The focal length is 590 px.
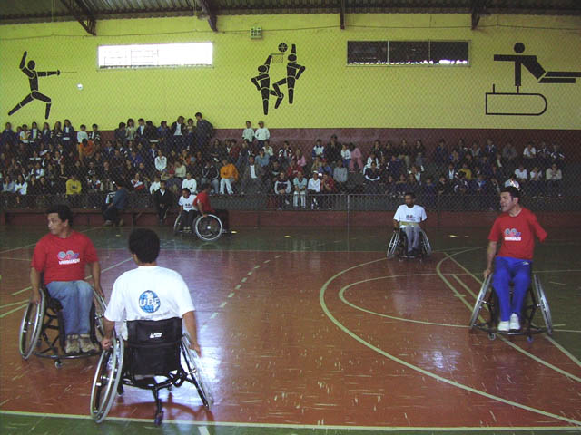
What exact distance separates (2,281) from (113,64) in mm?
12092

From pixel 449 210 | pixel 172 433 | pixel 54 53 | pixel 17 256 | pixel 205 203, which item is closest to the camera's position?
pixel 172 433

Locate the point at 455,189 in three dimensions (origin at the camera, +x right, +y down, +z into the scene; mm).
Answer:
(4315, -725, 15352)

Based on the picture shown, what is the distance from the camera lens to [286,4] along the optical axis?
17.8m

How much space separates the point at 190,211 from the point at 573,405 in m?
10.0

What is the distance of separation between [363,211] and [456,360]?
10.6 metres

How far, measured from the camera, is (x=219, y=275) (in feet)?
28.5

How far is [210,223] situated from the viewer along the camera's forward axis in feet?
41.4

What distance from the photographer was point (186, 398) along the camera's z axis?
13.7 ft

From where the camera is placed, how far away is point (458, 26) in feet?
58.2

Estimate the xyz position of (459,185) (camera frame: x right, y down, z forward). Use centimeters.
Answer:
(444, -84, 1536)

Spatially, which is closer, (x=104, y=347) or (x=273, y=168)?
(x=104, y=347)

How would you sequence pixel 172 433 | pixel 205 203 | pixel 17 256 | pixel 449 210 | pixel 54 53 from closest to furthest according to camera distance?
pixel 172 433 → pixel 17 256 → pixel 205 203 → pixel 449 210 → pixel 54 53

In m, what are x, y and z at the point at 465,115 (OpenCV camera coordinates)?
(5.32, -3.11, 17.83)

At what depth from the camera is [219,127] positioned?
722 inches

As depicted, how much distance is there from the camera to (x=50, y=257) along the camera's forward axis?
491 cm

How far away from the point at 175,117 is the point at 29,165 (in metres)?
4.50

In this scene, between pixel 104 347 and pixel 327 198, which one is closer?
pixel 104 347

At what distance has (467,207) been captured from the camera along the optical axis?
15094mm

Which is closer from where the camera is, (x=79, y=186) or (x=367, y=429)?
(x=367, y=429)

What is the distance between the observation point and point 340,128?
1800cm

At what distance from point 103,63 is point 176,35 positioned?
2.57 metres

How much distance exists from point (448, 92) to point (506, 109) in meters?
1.82
